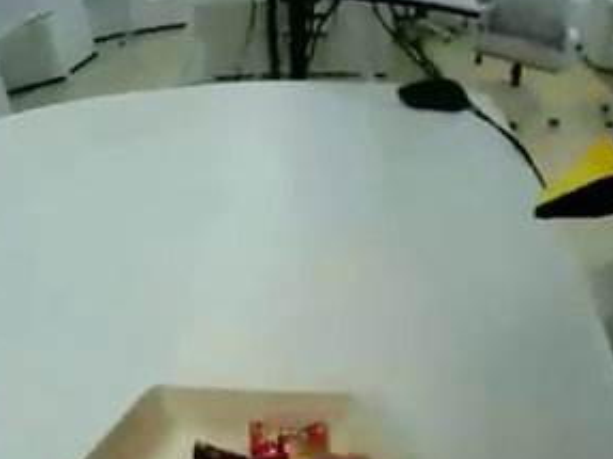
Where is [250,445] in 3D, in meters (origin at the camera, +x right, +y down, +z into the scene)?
(-0.031, 0.115, 0.223)

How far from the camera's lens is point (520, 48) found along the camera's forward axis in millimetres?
2219

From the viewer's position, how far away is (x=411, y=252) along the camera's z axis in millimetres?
359

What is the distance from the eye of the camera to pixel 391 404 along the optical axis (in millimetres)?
253

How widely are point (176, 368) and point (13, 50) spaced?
14.326ft

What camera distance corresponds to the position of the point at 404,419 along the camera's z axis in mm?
244

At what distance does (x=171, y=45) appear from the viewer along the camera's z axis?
12.788 ft

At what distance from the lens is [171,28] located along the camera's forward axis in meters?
4.364

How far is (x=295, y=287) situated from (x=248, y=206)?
11.5cm

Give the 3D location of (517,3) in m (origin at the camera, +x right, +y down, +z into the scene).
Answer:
(1.240, -1.429, 2.284)

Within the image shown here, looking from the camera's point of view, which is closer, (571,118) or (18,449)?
(18,449)

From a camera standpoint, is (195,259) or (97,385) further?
(195,259)

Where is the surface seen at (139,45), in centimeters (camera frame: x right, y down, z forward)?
(-164.1, -190.2, 407.8)

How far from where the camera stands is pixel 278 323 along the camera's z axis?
0.307 meters

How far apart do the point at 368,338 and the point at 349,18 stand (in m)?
2.373

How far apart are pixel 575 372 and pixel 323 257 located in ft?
0.689

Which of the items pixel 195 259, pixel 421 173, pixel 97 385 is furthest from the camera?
pixel 421 173

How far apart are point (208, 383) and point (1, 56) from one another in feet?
14.730

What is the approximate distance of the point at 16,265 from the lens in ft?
1.230

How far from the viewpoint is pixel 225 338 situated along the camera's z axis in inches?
11.74

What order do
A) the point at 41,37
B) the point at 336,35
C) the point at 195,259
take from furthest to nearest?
the point at 41,37, the point at 336,35, the point at 195,259

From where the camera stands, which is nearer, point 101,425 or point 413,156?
point 101,425

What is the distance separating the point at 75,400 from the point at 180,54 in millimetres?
3819
